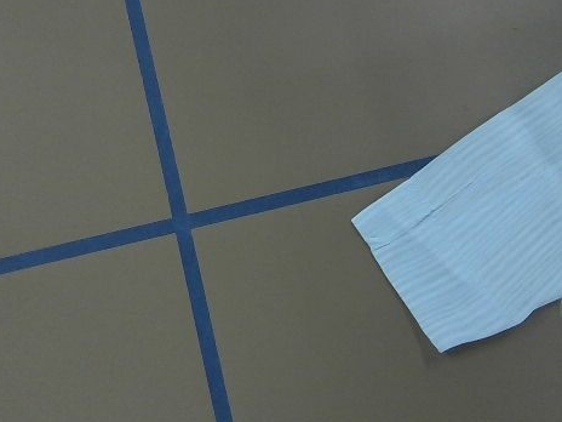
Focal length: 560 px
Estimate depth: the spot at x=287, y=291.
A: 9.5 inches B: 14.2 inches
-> B
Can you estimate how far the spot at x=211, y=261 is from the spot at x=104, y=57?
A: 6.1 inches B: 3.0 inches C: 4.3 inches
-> A
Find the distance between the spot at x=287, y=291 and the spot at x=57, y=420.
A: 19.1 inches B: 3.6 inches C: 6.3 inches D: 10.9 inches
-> C
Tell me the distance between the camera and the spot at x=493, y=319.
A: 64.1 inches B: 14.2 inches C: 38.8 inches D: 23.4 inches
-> B
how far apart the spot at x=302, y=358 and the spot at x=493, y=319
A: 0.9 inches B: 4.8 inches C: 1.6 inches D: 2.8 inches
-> B
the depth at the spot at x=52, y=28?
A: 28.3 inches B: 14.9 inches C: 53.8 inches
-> B
